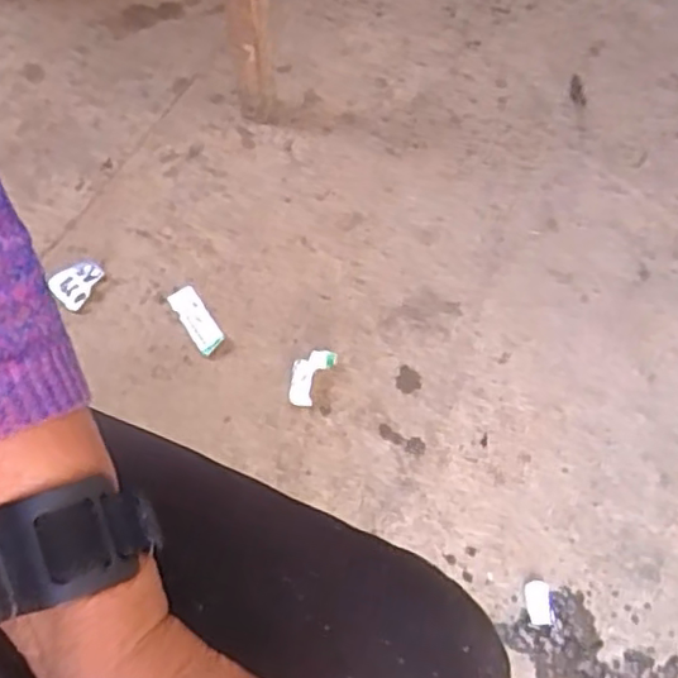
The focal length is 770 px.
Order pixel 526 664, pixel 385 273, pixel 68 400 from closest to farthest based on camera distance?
pixel 68 400 < pixel 526 664 < pixel 385 273

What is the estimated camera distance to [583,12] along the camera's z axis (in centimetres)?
105.1

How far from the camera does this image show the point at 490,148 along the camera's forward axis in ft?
3.13

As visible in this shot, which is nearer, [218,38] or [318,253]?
[318,253]

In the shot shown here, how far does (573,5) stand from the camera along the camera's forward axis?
1055mm

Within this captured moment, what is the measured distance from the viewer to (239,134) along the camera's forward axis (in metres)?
0.96

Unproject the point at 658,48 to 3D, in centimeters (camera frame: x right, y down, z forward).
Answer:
(40.1, -36.4, 100.5)

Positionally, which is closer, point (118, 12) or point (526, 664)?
point (526, 664)

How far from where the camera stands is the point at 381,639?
12.00 inches

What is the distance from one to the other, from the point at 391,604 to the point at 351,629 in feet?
0.07

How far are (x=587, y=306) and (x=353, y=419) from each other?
0.28 metres

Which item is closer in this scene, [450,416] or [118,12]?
[450,416]

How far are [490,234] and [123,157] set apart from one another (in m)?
0.45

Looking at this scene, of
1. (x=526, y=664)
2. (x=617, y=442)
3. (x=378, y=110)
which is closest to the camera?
(x=526, y=664)

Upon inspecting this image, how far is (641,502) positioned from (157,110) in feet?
2.38

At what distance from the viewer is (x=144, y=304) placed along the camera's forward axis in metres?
0.85

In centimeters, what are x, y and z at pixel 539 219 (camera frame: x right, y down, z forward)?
(22.9, -13.6, 90.1)

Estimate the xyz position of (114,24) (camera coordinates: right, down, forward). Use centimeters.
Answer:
(-30.3, -42.2, 104.7)

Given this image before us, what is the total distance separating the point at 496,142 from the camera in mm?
958

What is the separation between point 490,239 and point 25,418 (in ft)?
2.35

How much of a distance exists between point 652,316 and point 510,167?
0.24m

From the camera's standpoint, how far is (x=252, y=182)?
92.4 cm

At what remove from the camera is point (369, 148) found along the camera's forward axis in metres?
0.96
